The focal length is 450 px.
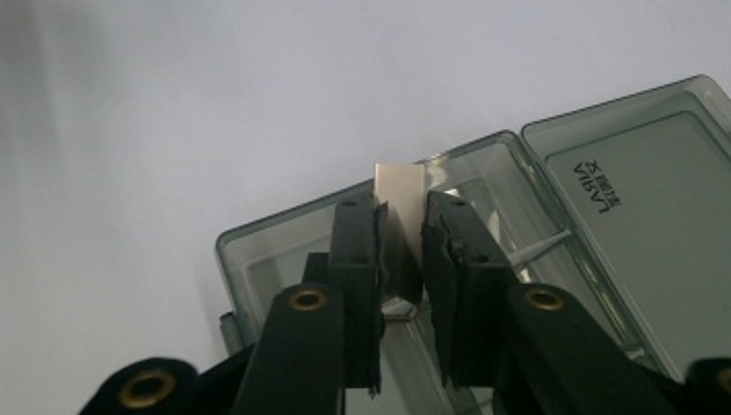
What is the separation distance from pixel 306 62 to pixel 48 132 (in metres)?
0.135

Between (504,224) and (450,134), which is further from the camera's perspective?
(450,134)

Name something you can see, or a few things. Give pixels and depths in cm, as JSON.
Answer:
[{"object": "small flat metal plate", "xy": [397, 200], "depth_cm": 10.0}, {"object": "lid", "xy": [670, 231], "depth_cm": 21.5}]

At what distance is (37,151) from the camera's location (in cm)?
21.5

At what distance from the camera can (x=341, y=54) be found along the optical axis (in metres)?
0.248

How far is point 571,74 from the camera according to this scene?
25.3 centimetres

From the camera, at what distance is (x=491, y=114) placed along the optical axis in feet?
0.788

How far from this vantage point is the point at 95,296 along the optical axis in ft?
0.632

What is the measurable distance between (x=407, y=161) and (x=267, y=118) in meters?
0.076

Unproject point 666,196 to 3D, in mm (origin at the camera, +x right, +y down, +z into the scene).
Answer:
(149, -6, 221)

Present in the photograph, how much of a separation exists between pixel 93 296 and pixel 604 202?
0.783 ft

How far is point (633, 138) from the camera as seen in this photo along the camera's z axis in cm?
22.8

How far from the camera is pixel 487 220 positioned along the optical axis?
0.215 m

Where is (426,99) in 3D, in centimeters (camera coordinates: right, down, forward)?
(3.3, -5.8, 24.1)

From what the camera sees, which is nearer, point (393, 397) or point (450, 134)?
point (393, 397)

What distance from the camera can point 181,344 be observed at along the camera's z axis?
0.618 ft

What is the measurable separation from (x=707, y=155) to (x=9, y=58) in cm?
37.1

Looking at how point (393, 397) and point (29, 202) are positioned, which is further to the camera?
point (29, 202)
